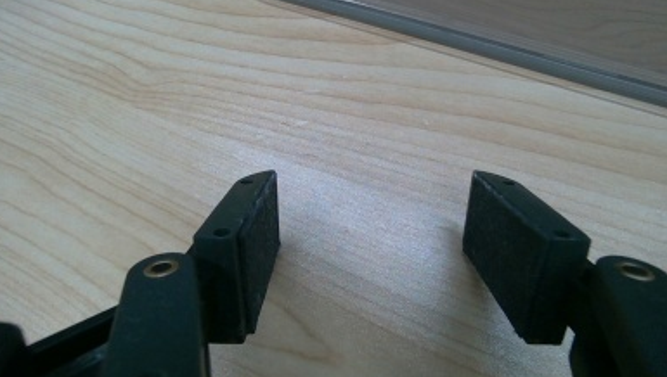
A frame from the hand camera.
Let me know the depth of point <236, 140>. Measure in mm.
129 mm or so.
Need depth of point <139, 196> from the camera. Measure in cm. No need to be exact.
Maybe 12 cm.
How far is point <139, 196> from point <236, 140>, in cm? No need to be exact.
Straight line: 3 cm.
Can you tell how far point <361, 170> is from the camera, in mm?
Depth: 120 mm.
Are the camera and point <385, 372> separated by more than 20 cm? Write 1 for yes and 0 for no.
0
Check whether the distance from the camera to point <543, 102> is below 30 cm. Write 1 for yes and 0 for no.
1
